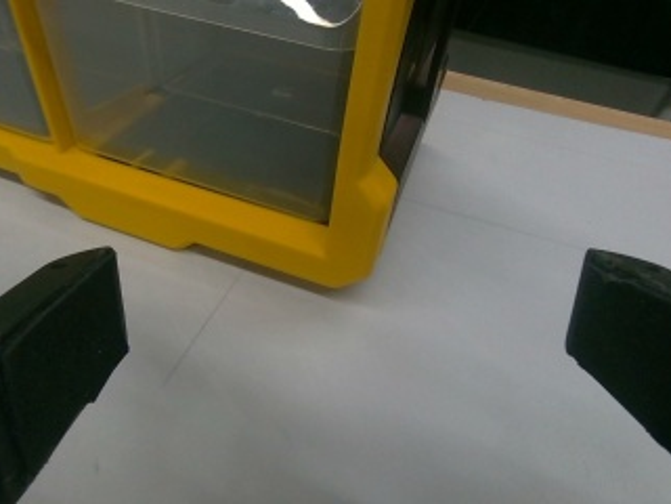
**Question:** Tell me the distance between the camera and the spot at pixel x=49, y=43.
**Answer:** 6.0 inches

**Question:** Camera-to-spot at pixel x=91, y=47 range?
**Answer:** 5.8 inches

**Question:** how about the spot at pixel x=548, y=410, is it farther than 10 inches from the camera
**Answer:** no

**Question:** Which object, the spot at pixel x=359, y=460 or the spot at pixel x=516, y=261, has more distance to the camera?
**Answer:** the spot at pixel x=516, y=261

